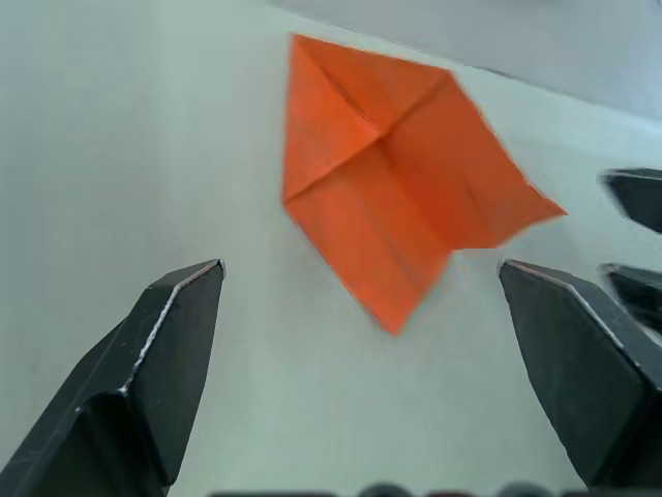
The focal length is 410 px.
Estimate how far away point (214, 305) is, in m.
0.096
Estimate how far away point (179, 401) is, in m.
0.073
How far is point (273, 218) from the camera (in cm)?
19.3
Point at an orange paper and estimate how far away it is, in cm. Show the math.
Location: (400, 178)
Endpoints: (292, 48), (454, 249)
Span in pixels = √((454 - 292)² + (249 - 48)²) = 258 px
Real span ≈ 14.7 cm
Depth = focal length · real span / span in pixels = 410 · 14.7 / 258 = 23.4 cm
